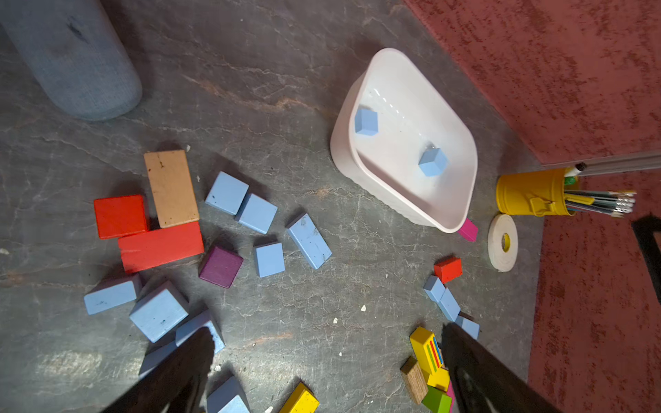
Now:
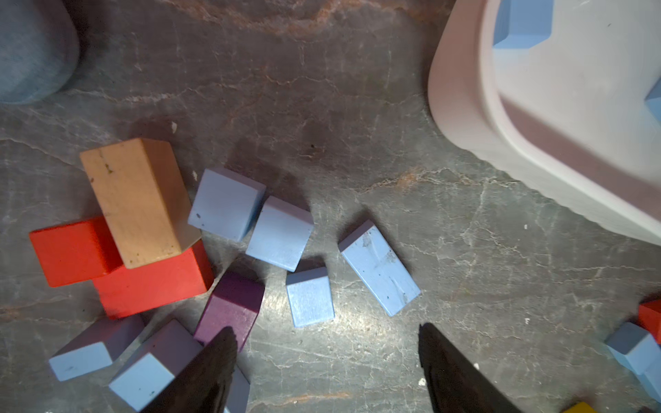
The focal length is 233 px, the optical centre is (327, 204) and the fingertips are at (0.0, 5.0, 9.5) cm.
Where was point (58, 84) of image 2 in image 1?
[123, 113]
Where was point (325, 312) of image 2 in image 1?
[279, 266]
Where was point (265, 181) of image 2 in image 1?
[248, 183]
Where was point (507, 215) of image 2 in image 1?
[371, 215]
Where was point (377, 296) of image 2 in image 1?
[308, 256]
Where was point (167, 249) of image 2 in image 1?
[191, 216]
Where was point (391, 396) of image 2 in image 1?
[317, 333]
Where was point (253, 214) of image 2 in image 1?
[243, 200]
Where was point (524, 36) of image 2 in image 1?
[369, 131]
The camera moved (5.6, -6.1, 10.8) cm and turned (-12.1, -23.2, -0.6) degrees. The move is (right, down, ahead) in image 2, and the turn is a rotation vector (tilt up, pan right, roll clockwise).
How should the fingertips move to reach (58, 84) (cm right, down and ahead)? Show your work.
Match in image 1: (123, 113)
Lens distortion: small
Without the rotation = (123, 113) rotated by (12.1, 23.2, 0.6) degrees = (241, 77)
Parallax in x = 241 - 58 = 183 px
Pixels from centre = 241 - 327 = -86 px
Depth = (focal length * move right - pixels from centre * move ahead) / parallax = (233 * 5.6 - (-86) * 10.8) / 183 = (1304.8 - (-928.8)) / 183 = 2233.6 / 183 = 12.2 cm
Right of the camera ~ -14.2 cm
Down from the camera ~ -6.0 cm
Offset = (right, down, depth) - fingertips = (-14.2, -6.0, 12.2) - (0.0, 5.0, 9.5) = (-14.2, -11.0, 2.7) cm
Between the fingers? no
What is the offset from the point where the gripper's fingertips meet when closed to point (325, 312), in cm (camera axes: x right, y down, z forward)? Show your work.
Match in image 1: (279, 266)
Lens distortion: small
Without the rotation = (279, 266) rotated by (12.1, 23.2, 0.6) degrees = (375, 215)
Parallax in y = 215 - 312 = -97 px
Pixels from centre = 215 - 204 = 11 px
Depth = (focal length * move down - pixels from centre * move ahead) / parallax = (233 * (-6.1) - 11 * 10.8) / (-97) = (-1421.3 - 118.8) / (-97) = -1540.1 / (-97) = 15.9 cm
Right of the camera ~ -0.2 cm
Down from the camera ~ 6.9 cm
Offset = (right, down, depth) - fingertips = (-0.2, 6.9, 15.9) - (0.0, 5.0, 9.5) = (-0.2, 1.9, 6.4) cm
Between the fingers? no
